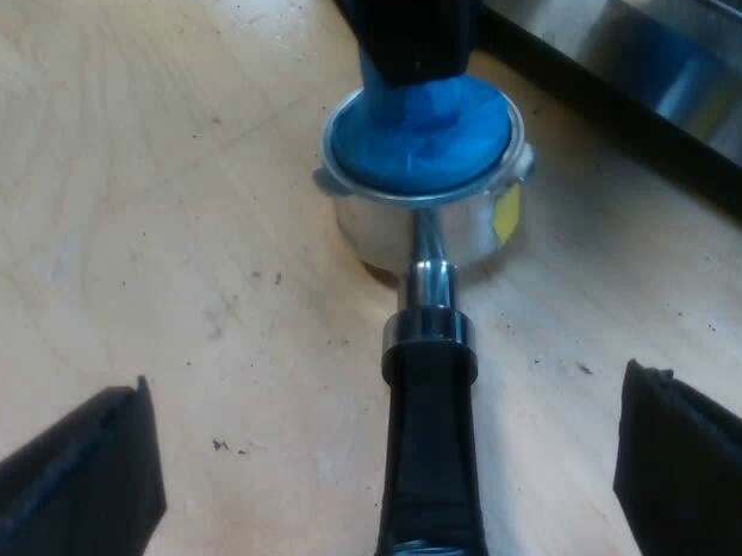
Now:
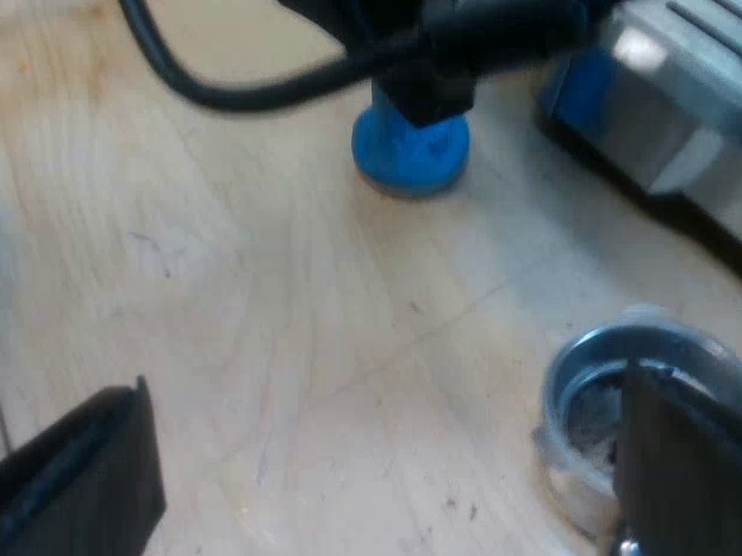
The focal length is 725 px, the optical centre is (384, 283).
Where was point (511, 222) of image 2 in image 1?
[311, 43]
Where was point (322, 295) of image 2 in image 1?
[119, 116]
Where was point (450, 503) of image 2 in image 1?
[255, 274]
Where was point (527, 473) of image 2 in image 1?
[328, 243]
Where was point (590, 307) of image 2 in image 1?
hidden
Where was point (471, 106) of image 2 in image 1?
moved
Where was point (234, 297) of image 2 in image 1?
[23, 124]
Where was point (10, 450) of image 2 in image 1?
out of view
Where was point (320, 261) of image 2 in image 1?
[117, 87]
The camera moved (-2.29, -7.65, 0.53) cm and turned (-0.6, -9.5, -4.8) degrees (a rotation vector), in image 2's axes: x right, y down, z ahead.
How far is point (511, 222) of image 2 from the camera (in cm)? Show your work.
Same point in image 1: (311, 43)
Lens distortion: small
Corrected for the turn = (311, 43) rotated by (0.6, 9.5, 4.8) degrees = (452, 34)
Parallax in y = 34 - 222 = -188 px
Pixels from centre = 34 - 283 = -249 px
Depth = (focal length * move down - pixels from centre * move ahead) / parallax = (725 * (-7.65) - (-249) * 0.53) / (-188) = (-5546.25 - (-131.97)) / (-188) = -5414.28 / (-188) = 28.8 cm
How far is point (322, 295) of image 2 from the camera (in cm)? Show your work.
Same point in image 1: (119, 116)
Lens distortion: small
Corrected for the turn = (119, 116) rotated by (0.6, 9.5, 4.8) degrees = (262, 100)
Parallax in y = 100 - 295 = -195 px
Pixels from centre = 100 - 283 = -183 px
Depth = (focal length * move down - pixels from centre * move ahead) / parallax = (725 * (-7.65) - (-183) * 0.53) / (-195) = (-5546.25 - (-96.99)) / (-195) = -5449.26 / (-195) = 27.9 cm
